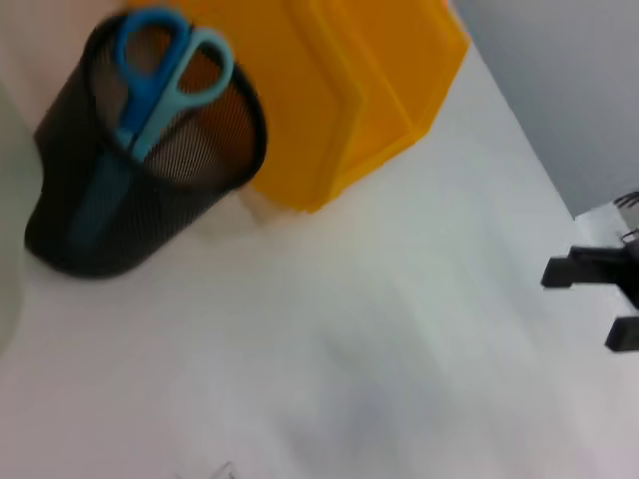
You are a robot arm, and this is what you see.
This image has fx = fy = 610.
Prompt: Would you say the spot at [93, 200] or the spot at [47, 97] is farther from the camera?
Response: spot at [47, 97]

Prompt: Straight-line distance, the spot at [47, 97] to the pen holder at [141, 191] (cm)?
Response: 12.9

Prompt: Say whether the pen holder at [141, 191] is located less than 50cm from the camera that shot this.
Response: yes

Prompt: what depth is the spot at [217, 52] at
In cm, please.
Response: 27.4

